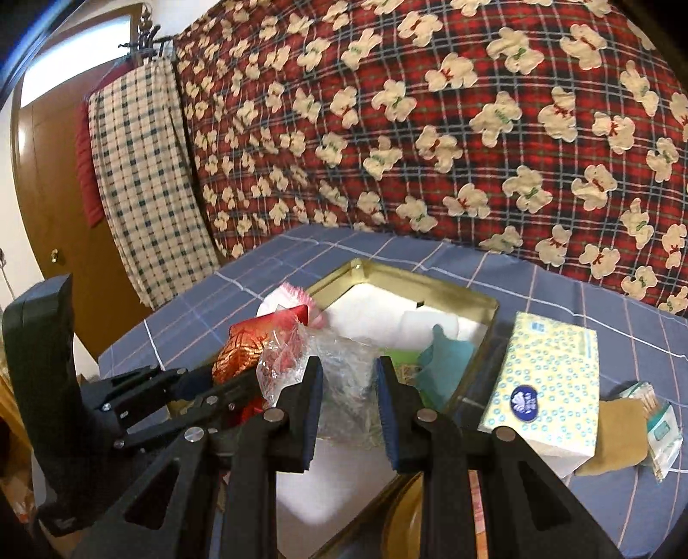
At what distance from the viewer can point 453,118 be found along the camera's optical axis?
286 mm

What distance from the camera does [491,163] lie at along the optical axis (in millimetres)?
299

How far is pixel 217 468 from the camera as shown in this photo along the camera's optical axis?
6.1cm

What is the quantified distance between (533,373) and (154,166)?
1094 mm

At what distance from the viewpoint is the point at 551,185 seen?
261 millimetres

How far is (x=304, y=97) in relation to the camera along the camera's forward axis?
398mm

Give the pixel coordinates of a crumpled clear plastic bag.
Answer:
(344, 374)

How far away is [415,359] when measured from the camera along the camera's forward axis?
7.40 inches

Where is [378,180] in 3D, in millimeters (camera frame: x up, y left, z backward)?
(203, -54, -431)

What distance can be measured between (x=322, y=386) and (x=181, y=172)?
97.7 cm

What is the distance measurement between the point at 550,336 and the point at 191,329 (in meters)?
0.448

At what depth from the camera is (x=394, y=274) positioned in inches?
12.50

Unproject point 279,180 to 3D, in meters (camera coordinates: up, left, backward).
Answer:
(0.302, 0.178, -0.631)

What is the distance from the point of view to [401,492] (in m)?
0.120

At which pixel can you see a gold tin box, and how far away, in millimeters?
(482, 301), 242 millimeters

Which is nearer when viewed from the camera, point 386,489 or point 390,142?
point 386,489

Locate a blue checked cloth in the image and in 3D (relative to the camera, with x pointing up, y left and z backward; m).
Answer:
(559, 284), at (0.017, -0.315, -0.299)

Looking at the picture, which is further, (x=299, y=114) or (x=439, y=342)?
(x=299, y=114)

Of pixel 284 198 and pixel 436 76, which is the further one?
pixel 284 198

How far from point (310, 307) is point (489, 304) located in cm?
17.4
